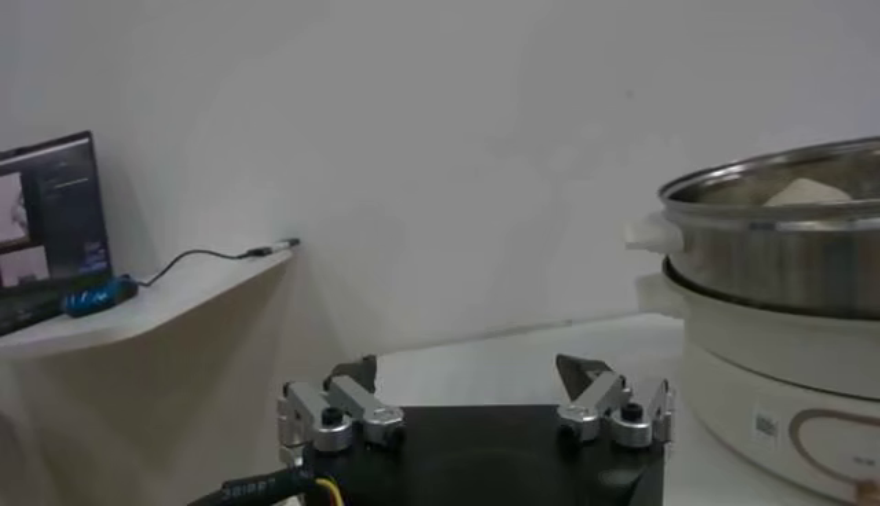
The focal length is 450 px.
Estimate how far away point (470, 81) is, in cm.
65.6
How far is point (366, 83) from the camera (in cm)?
67.9
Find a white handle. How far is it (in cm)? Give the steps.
Position in the image: (652, 234)
Endpoints: (624, 233), (681, 233)
Apparent size = 681 - 624 = 57 px
Actual size: about 4.6 cm
Depth = focal length * actual size / apparent size = 450 * 4.6 / 57 = 36.3 cm
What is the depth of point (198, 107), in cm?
73.0
